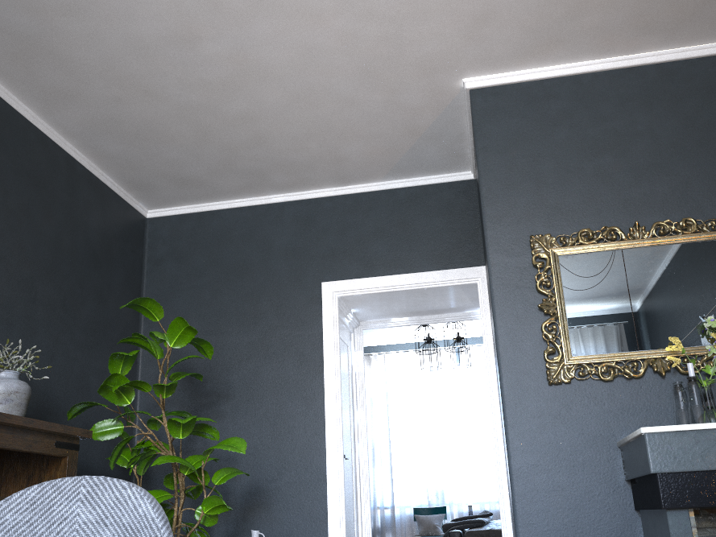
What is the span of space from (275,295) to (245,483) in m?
1.29

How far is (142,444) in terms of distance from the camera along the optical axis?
3.89m

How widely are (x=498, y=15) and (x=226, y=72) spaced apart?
1447 millimetres

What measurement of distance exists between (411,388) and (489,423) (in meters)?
1.09

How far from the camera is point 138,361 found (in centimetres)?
511

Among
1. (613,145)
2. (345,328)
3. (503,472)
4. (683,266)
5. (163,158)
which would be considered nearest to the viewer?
(683,266)

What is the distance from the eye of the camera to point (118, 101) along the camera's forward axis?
13.4ft

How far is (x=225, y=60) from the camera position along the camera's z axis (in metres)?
3.78

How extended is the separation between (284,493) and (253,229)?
189 centimetres

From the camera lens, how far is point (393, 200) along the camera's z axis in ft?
16.9

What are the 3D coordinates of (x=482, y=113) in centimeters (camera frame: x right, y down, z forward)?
(69, -86, 396)

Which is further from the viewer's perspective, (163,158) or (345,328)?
(345,328)

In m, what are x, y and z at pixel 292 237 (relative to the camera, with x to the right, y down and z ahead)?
(-0.47, -0.22, 5.20)

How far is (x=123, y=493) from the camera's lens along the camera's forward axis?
5.37 feet

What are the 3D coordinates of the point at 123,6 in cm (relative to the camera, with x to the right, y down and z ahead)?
(-109, -122, 336)

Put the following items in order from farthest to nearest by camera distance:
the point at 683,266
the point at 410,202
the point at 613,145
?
the point at 410,202
the point at 613,145
the point at 683,266

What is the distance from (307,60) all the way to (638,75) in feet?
5.84

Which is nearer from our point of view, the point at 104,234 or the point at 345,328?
the point at 104,234

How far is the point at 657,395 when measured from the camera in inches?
130

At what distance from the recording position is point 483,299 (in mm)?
4742

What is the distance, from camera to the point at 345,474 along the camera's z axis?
5029 millimetres

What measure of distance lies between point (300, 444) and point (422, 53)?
2.58 m

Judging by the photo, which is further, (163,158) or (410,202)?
(410,202)
